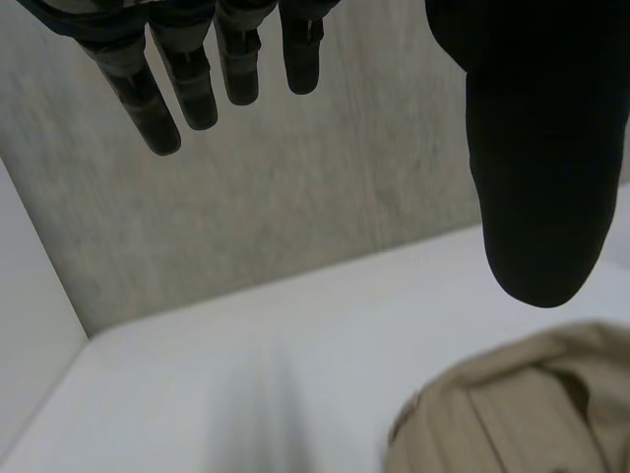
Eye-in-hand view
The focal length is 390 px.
* **nearest to cam (the spot at pixel 175,416|the spot at pixel 439,113):** the spot at pixel 175,416
* **the spot at pixel 106,445 vs the spot at pixel 372,198 nearer:** the spot at pixel 106,445
* **the spot at pixel 188,359 depth value:** 55.8 centimetres
